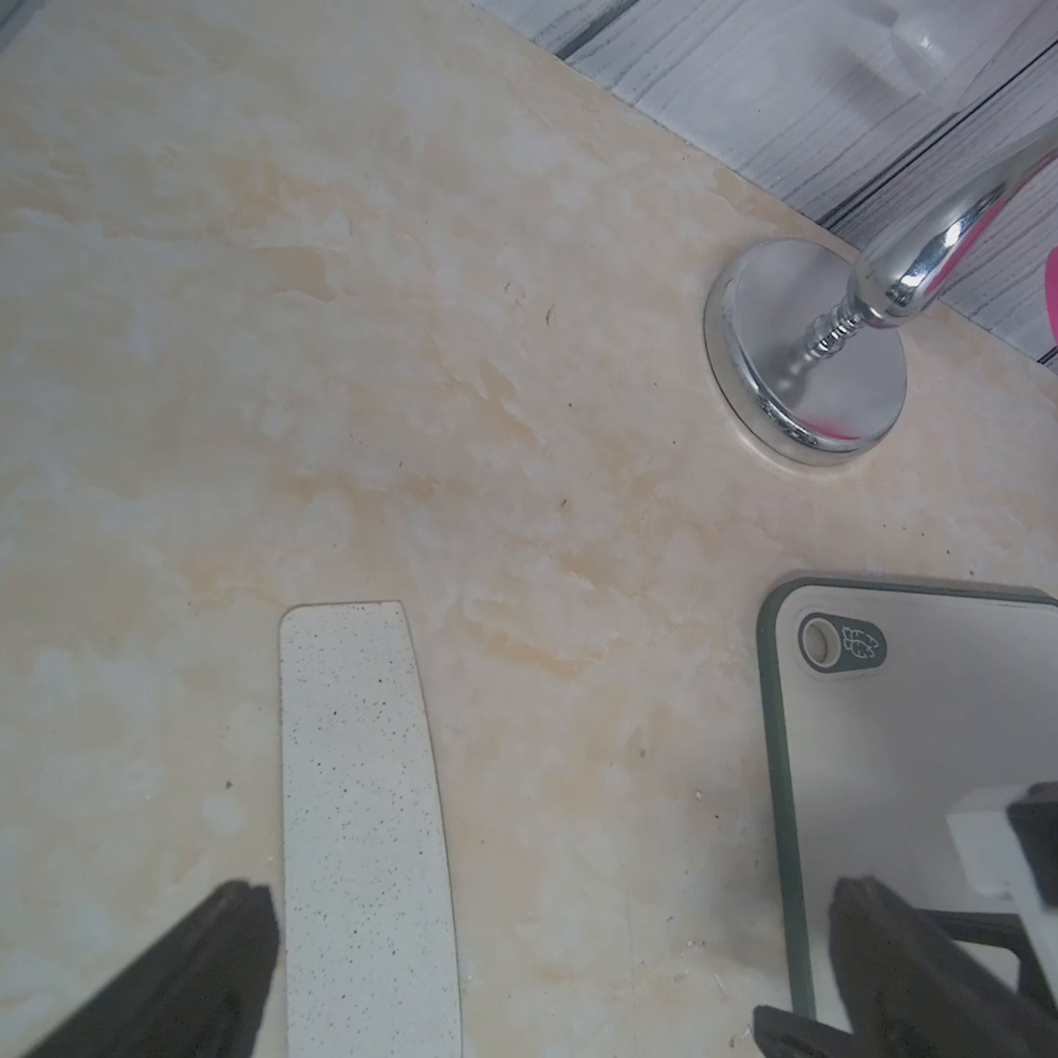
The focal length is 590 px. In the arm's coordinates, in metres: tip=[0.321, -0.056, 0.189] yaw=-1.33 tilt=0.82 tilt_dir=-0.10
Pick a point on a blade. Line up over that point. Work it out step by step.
Blade: at (361, 826)
Spot straight below the gripper: (380, 783)
Offset right in the picture ≈ -0.007 m
Offset up in the picture ≈ -0.016 m
Picture right, in the arm's axes = (cos(yaw), sin(yaw)) = (cos(-1.33), sin(-1.33)) = (0.238, -0.971)
Picture up, in the arm's axes = (-sin(yaw), cos(yaw)) = (0.971, 0.238)
Move = offset right × picture right + offset up × picture up = -0.007 × (0.238, -0.971) + (-0.016) × (0.971, 0.238) = (-0.017, 0.003) m
Target = tip + move = (0.321, -0.056) + (-0.017, 0.003) = (0.304, -0.053) m
Distance to move = √((-0.017)² + 0.003²) = 0.017 m
Lined up to begin with (within 0.02 m)? 0.017 < 0.02, so yes
